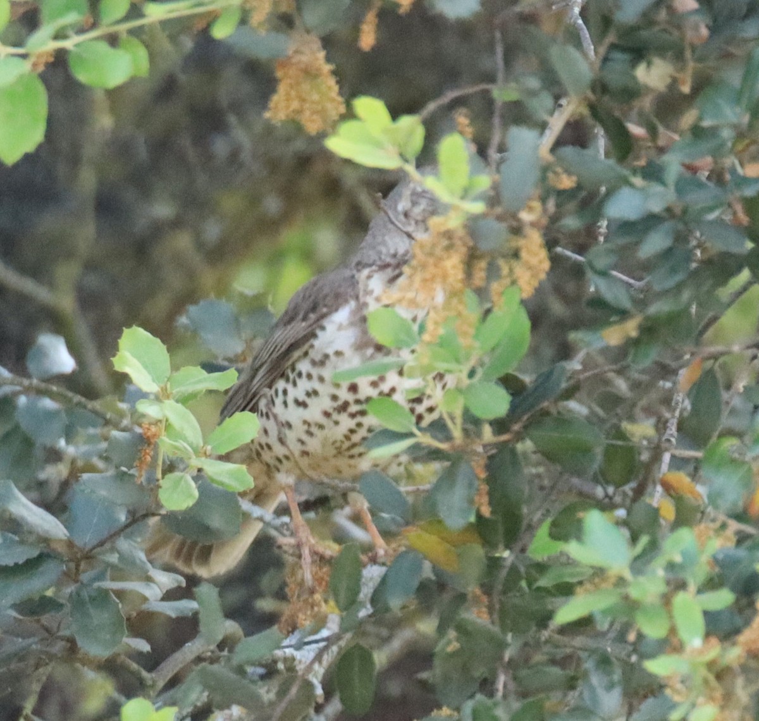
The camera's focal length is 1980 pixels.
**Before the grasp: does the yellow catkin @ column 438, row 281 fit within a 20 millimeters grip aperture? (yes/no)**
No.

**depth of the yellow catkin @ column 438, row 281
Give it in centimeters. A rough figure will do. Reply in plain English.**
The distance between the lens and the yellow catkin @ column 438, row 281 is 96 centimeters.

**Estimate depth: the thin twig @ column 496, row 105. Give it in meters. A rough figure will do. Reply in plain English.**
From the viewpoint of this photo, the thin twig @ column 496, row 105 is 1.01 meters away.

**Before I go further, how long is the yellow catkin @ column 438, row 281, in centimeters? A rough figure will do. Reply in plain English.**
In real life, the yellow catkin @ column 438, row 281 is about 6 centimeters long.

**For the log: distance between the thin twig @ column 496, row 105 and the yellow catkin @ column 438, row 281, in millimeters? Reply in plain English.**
The segment joining the thin twig @ column 496, row 105 and the yellow catkin @ column 438, row 281 has a length of 111 millimeters.

